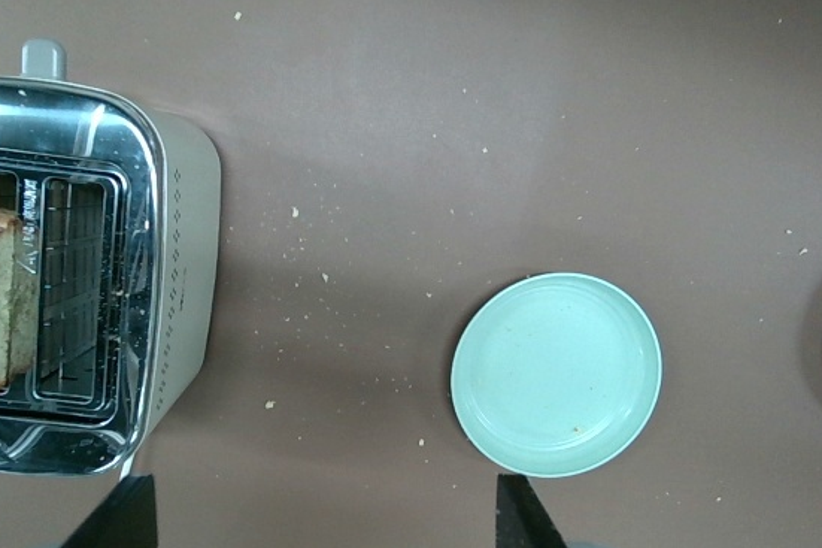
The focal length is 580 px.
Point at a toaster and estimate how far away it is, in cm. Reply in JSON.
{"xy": [109, 179], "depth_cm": 34.1}
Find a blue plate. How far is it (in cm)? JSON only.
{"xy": [557, 365], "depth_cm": 55.1}
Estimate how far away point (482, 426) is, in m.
0.554
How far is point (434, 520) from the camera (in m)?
0.579
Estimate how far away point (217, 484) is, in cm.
56.6
